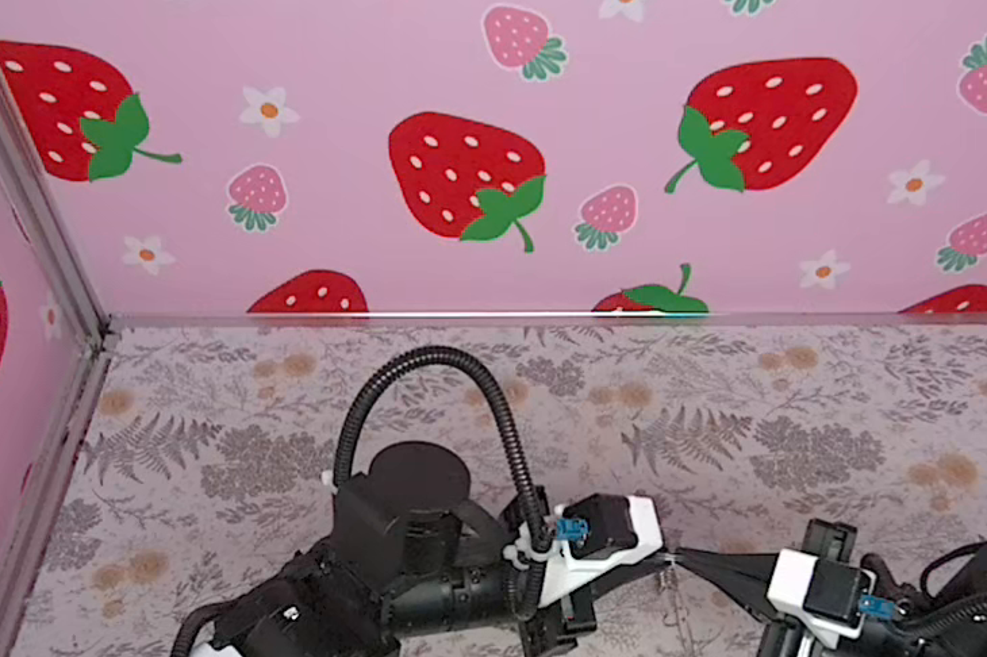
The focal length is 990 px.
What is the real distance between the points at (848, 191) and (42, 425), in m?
0.991
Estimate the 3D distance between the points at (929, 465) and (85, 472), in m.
0.943
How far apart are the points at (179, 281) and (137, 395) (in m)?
0.160
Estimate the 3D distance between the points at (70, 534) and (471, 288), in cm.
54.3
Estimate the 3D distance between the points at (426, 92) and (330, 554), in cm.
63.7
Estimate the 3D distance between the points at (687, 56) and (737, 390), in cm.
38.5
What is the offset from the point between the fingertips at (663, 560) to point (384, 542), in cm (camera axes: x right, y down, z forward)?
-16.8, -3.0, -14.3
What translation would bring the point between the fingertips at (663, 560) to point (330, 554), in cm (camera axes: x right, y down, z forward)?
-20.4, -1.8, -10.2
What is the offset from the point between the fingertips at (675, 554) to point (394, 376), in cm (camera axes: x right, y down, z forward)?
-16.8, -11.2, -15.6
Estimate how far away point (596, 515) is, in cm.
54.0
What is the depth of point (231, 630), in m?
0.531
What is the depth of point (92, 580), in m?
1.011
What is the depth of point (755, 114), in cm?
106.6
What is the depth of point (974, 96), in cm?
104.7
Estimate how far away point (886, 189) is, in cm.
113.8
